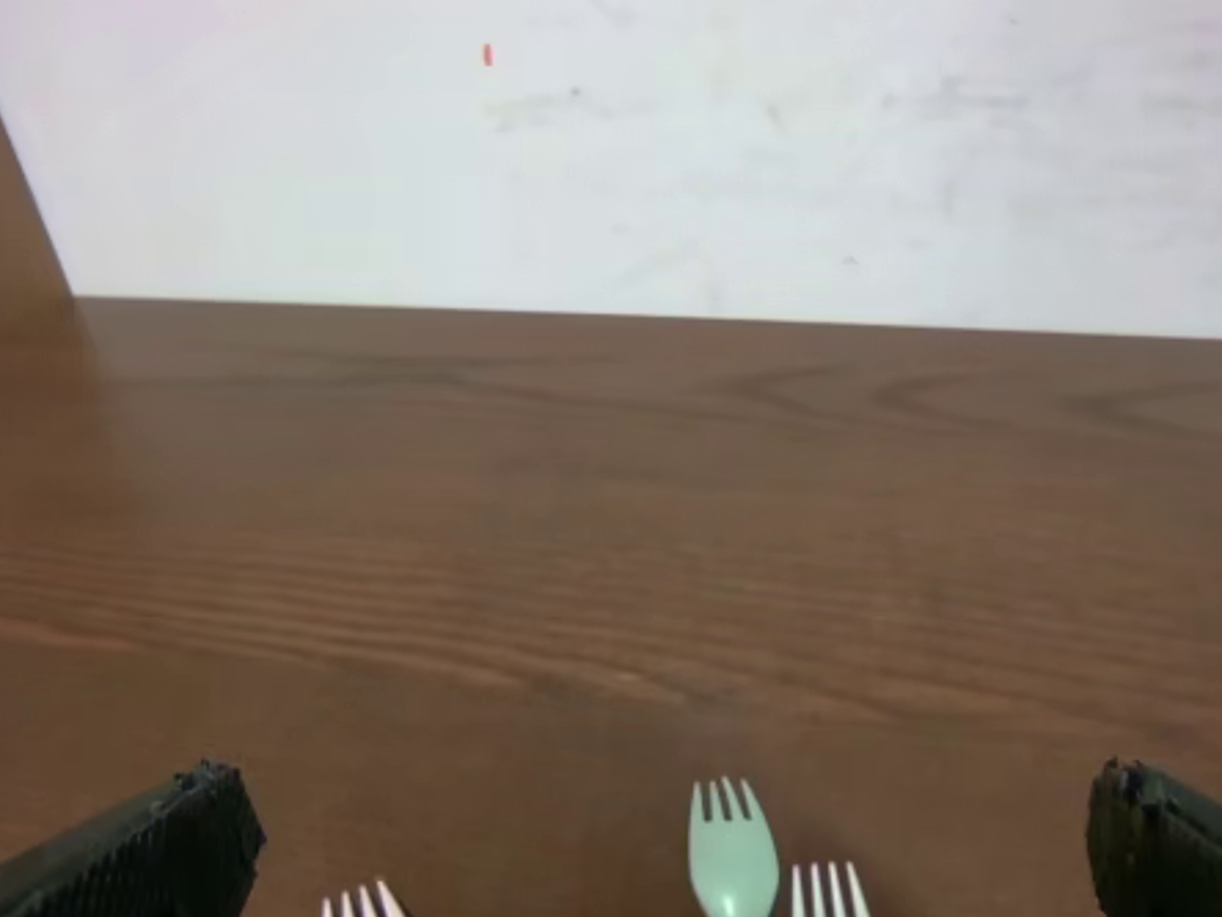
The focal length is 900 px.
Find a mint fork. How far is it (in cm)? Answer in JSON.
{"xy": [730, 835], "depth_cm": 27.0}
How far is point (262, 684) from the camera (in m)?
0.339
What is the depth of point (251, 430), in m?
0.501
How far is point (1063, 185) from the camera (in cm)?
53.7
